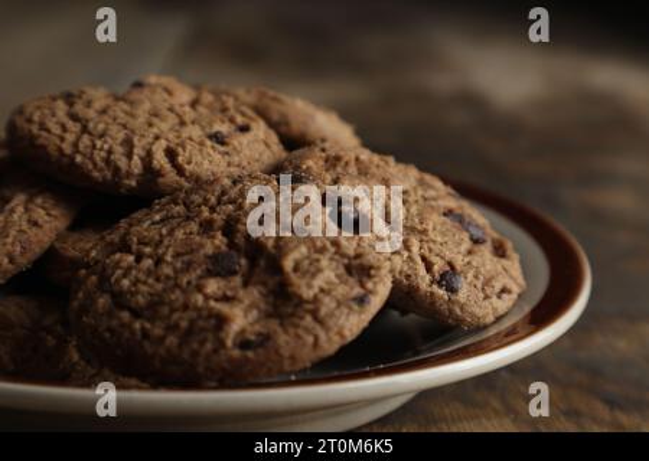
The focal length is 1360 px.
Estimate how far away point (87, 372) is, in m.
0.280
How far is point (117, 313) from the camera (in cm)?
26.4
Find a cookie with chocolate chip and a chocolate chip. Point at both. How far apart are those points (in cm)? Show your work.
Cookie with chocolate chip: pixel (221, 290), depth ≈ 26.4 cm
Chocolate chip: pixel (342, 213), depth ≈ 27.5 cm
Gap in the image plane ≈ 2.8 cm
Depth gap = 27.5 - 26.4 = 1.1 cm
Straight-line distance = sqrt(gap in the image plane^2 + depth gap^2) = sqrt(2.8^2 + 1.1^2) = 3.0 cm
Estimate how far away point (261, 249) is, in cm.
26.8
